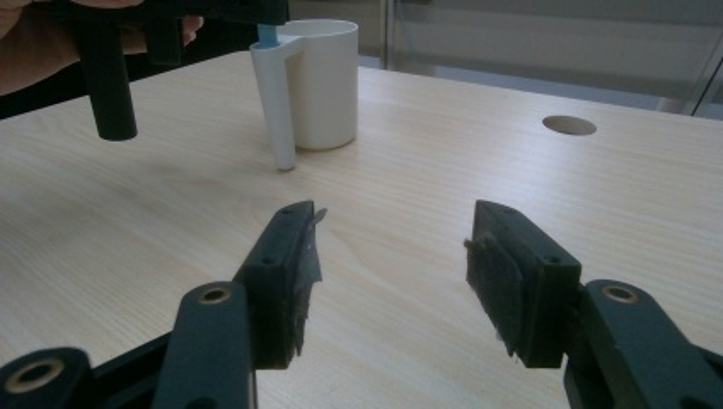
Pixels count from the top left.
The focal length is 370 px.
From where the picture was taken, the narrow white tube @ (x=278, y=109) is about 10.8 in away.
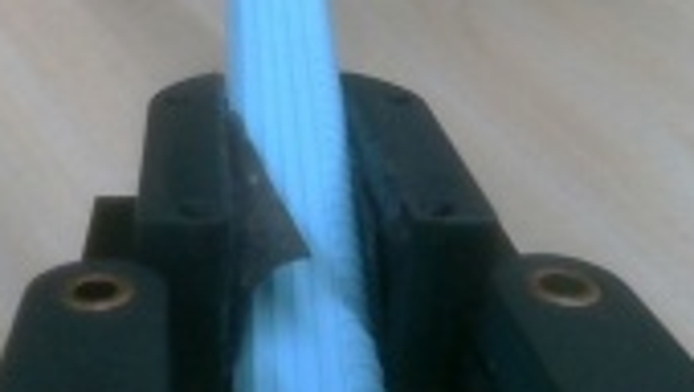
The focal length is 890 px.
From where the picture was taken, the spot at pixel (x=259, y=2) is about 3.6 in away.
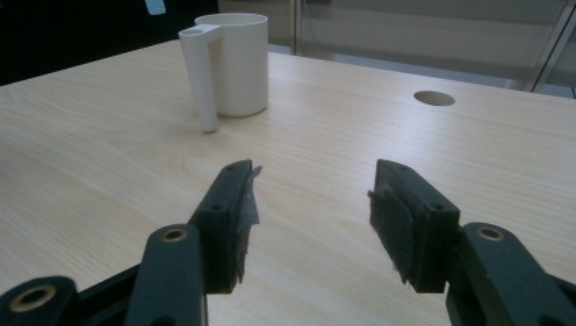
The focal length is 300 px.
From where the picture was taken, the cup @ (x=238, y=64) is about 11.6 in away.
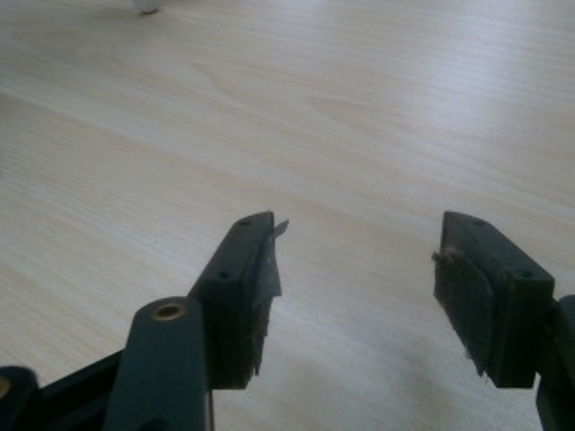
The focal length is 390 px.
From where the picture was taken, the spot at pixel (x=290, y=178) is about 7.0 in away.
